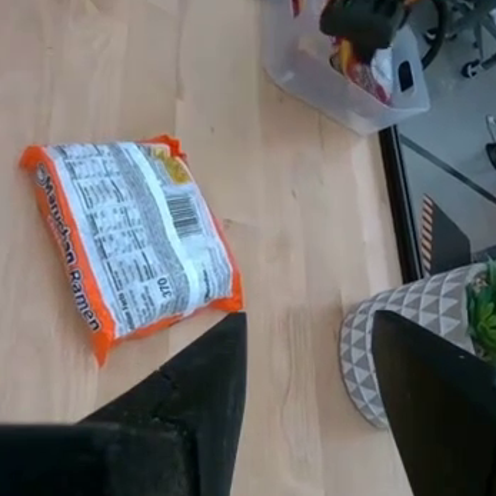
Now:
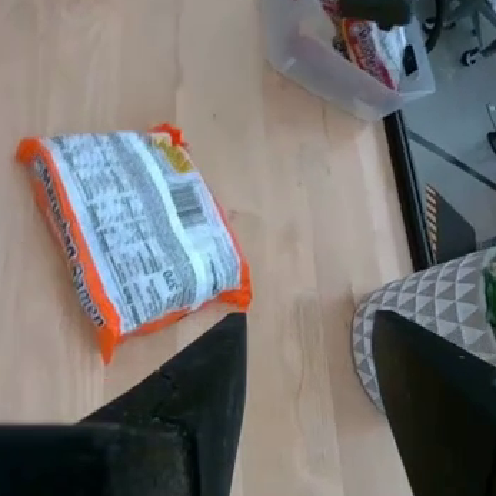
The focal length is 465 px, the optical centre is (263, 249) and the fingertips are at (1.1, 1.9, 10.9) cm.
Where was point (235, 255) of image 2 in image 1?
[227, 264]
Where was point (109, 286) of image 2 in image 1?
[105, 292]
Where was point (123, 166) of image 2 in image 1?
[123, 176]
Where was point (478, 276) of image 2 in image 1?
[461, 291]
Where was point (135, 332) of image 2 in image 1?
[128, 336]
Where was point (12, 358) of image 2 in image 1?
[9, 360]
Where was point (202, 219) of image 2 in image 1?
[197, 229]
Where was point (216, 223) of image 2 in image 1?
[211, 234]
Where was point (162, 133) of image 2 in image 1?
[161, 144]
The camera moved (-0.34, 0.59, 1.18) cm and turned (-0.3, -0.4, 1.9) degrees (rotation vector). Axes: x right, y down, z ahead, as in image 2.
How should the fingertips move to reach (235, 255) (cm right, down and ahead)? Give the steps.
Match in image 1: (227, 264)
Lens distortion: small
With the camera's turn undone = (227, 264) rotated by (0.3, 0.4, -1.9) degrees = (231, 263)
Shift in y = 263 - 255 = 8 px, too small to triangulate
Estimated depth ~ 31.4 cm
Right of the camera = (x - centre x) * depth / focal length = (235 - 263) * 31.4 / 465 = -1.9 cm
Down from the camera = (y - centre y) * depth / focal length = (255 - 249) * 31.4 / 465 = 0.4 cm
From the fingertips = (right, down, depth) - fingertips = (-1.9, 0.4, 31.4) - (1.1, 1.9, 10.9) = (-3.0, -1.5, 20.5) cm
Would the fingertips close on that exact spot? no
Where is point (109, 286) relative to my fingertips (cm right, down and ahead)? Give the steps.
Match in image 1: (105, 292)
Lens distortion: small
With the camera's turn undone = (105, 292) rotated by (0.3, 0.4, -1.9) degrees = (110, 295)
Shift in y = 295 - 286 = 9 px, too small to triangulate
Estimated depth ~ 25.4 cm
Right of the camera = (x - centre x) * depth / focal length = (109 - 263) * 25.4 / 465 = -8.4 cm
Down from the camera = (y - centre y) * depth / focal length = (286 - 249) * 25.4 / 465 = 2.0 cm
From the fingertips = (right, down, depth) - fingertips = (-8.4, 2.0, 25.4) - (1.1, 1.9, 10.9) = (-9.5, 0.1, 14.5) cm
Would the fingertips close on that exact spot? no
